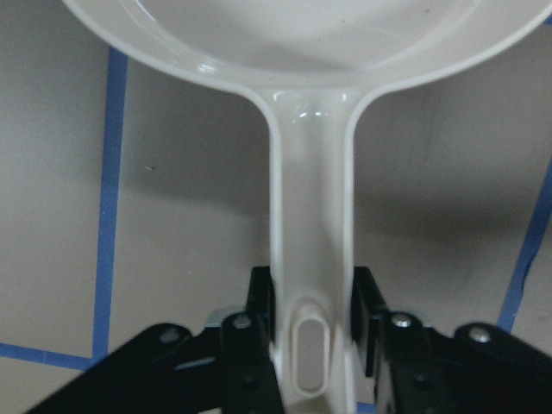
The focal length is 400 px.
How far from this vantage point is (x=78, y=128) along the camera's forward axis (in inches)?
8.21

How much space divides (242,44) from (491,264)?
0.171 meters

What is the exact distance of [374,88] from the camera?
148 millimetres

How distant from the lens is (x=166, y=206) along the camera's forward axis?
0.213 m

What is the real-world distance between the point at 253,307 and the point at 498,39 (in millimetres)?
130

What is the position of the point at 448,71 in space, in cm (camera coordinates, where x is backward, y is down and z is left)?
(-14.8, -5.0, -6.3)

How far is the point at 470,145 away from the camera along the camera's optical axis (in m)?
0.208

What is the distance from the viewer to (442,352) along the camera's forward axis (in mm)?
107

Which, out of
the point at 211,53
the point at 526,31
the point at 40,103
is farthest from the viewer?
the point at 40,103

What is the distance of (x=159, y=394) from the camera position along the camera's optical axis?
0.095 meters

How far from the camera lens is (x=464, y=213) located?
8.37 inches

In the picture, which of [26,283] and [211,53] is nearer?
[211,53]

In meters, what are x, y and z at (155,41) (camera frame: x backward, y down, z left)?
(-0.156, -0.064, 0.048)

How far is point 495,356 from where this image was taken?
0.317ft

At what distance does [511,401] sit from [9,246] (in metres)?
0.239

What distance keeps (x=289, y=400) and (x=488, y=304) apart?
0.132 meters

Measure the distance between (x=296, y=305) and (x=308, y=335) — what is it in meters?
0.012

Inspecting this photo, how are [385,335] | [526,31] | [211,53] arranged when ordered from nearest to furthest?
[385,335], [526,31], [211,53]

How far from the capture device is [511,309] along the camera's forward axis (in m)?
0.220

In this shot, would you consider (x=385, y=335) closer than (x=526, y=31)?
Yes

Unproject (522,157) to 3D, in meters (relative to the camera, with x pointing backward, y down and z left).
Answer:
(-0.209, -0.026, -0.127)

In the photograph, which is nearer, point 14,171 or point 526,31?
point 526,31

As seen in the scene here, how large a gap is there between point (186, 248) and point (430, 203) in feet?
0.437
